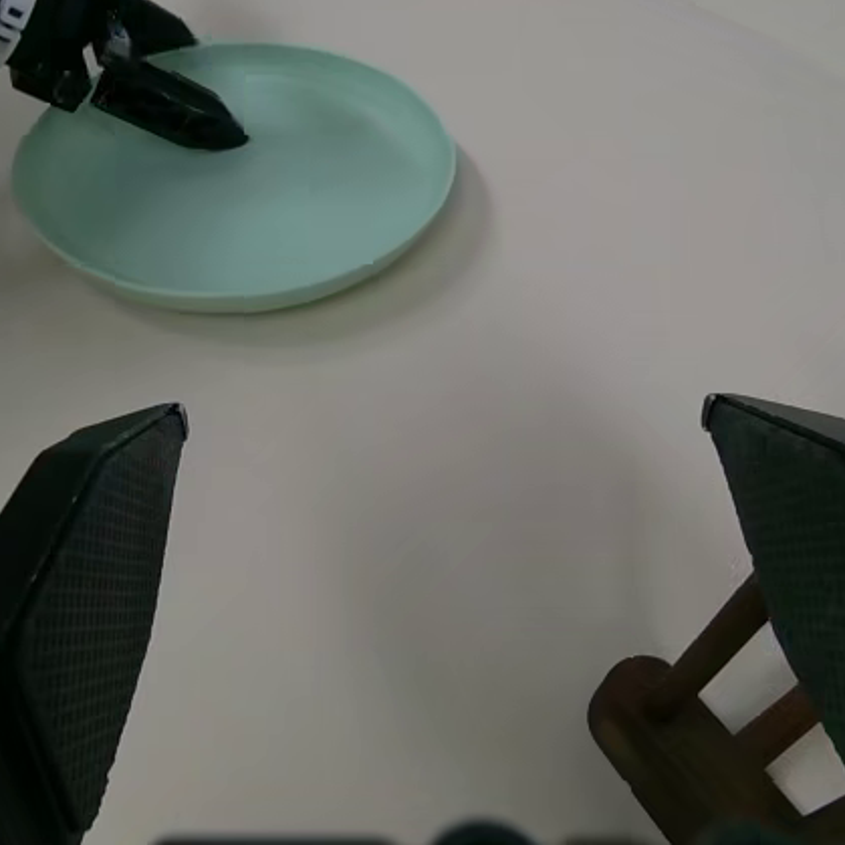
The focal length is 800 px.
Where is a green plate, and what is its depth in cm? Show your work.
Location: (273, 224)
Edges: (13, 178), (452, 178)
Span in the image = 452 - 13 = 439 px
Actual span ~ 18.9 cm
Depth = focal length * actual span / span in the image = 800 * 18.9 / 439 = 34.4 cm
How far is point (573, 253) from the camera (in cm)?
34.0
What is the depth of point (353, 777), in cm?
20.6
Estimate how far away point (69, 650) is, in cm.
6.8
